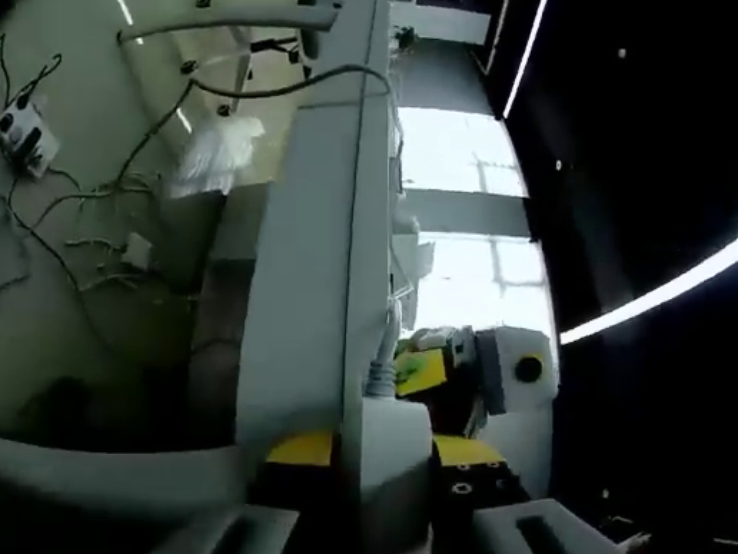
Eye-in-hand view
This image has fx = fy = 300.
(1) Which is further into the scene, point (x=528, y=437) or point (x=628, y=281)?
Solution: point (x=528, y=437)
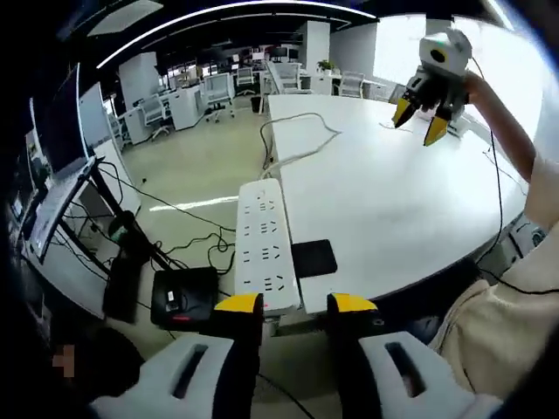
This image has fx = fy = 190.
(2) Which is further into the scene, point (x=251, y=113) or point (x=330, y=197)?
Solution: point (x=251, y=113)
